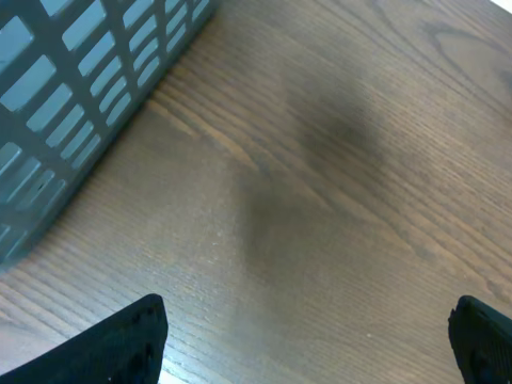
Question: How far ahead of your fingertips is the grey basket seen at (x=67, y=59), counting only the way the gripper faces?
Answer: 9.7 centimeters

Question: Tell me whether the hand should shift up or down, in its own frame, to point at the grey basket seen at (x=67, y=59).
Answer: up

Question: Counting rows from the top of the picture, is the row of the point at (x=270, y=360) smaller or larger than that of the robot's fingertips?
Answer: larger

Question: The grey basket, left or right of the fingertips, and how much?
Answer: left: 10.9 centimeters

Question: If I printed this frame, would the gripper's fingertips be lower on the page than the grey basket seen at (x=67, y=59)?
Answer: yes

